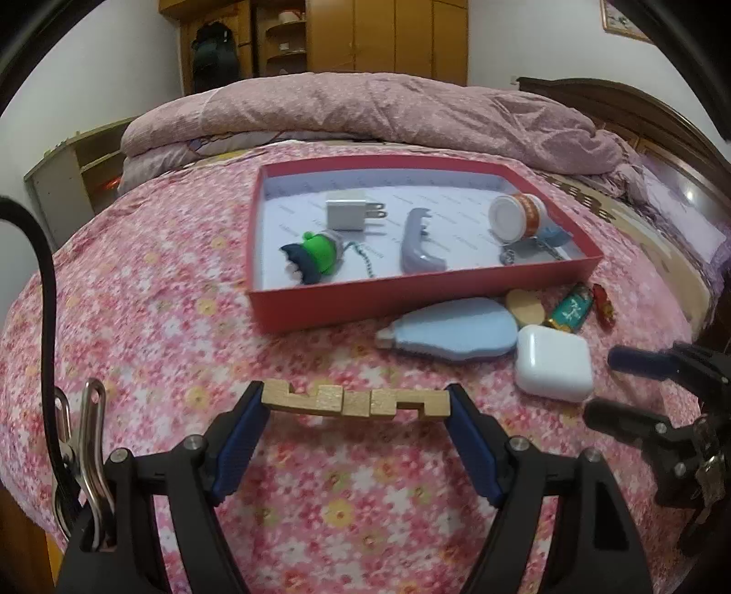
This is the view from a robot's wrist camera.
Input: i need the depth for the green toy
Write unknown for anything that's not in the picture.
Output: 159 mm.
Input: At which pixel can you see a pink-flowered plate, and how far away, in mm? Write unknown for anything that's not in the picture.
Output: unknown
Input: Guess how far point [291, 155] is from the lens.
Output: Depth: 374 mm.
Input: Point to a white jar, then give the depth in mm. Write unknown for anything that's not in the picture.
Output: [516, 217], 187 mm
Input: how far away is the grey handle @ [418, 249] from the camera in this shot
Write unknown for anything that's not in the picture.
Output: It's about 167 mm away.
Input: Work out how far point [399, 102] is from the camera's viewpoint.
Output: That's 560 mm.
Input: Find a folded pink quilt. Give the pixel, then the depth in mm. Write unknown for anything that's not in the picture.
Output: [365, 109], 548 mm
